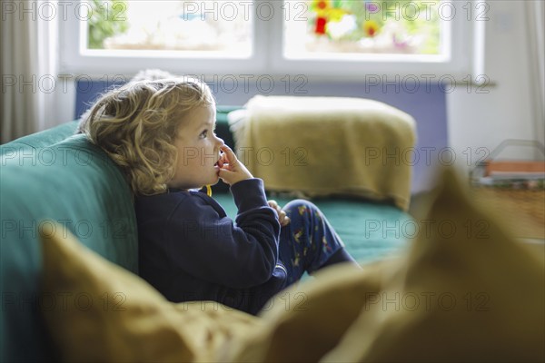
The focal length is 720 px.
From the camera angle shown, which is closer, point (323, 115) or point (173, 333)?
point (173, 333)

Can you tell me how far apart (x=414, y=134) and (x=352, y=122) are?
262 mm

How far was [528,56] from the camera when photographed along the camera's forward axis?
353cm

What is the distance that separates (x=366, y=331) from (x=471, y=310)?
0.08 meters

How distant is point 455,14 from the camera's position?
11.9ft

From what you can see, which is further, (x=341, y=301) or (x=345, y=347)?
(x=341, y=301)

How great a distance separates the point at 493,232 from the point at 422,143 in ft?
10.4

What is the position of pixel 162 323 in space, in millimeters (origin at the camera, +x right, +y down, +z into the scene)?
(-111, 142, 718)

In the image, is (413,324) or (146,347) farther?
(146,347)

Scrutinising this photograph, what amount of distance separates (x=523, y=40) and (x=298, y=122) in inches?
56.2

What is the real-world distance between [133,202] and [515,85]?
8.90ft

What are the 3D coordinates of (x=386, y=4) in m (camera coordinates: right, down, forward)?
(0.58, -0.90, 3.66)

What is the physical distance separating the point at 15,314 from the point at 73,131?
1228 mm

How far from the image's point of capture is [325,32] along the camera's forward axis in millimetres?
3672

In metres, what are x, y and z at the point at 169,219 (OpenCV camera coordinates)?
(-0.19, 0.07, 1.30)

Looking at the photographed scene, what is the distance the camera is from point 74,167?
4.03 feet

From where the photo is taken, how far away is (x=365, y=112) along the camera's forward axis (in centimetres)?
285

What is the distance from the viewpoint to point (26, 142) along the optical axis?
60.6 inches

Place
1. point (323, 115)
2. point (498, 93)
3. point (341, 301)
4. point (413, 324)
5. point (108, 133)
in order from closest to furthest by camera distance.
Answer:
point (413, 324) → point (341, 301) → point (108, 133) → point (323, 115) → point (498, 93)

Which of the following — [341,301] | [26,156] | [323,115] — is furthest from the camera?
[323,115]

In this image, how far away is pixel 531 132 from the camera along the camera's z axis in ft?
11.7

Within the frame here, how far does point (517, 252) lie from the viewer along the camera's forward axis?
50cm

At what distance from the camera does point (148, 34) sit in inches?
144
